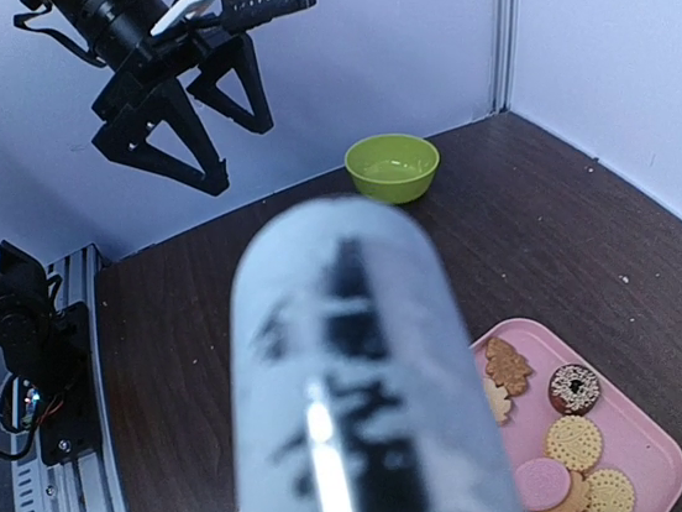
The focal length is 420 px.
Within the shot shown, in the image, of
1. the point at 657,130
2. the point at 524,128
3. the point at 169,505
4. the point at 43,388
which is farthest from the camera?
the point at 524,128

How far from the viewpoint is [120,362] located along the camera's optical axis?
0.381 meters

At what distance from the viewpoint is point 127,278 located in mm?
470

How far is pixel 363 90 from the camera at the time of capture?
0.588 m

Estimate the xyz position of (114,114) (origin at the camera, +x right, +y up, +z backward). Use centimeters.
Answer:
(-14.0, 8.8, -22.3)

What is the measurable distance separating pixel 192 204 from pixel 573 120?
0.603m

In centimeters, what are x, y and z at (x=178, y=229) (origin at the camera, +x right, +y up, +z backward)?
(-23.7, 3.9, -58.0)

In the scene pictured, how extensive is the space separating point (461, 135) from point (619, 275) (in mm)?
331

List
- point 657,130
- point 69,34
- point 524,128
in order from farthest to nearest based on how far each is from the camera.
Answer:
point 524,128, point 657,130, point 69,34

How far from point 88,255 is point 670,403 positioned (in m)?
0.699

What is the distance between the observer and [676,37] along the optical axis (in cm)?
35.5

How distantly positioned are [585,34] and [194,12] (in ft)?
1.800

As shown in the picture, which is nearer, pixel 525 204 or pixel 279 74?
pixel 525 204

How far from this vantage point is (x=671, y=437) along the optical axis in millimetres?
253

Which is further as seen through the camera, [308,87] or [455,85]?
[455,85]

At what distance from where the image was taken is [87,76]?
40.3 cm

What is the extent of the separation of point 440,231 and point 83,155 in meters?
0.452

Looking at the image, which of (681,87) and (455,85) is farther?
(455,85)

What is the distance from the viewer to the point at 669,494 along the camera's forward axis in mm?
217

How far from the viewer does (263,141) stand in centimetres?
56.6

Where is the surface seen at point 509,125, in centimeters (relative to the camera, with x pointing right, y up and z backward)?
(27.7, 21.7, -63.3)

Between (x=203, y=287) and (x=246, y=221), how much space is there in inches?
4.38

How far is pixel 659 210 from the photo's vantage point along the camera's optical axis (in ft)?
1.475
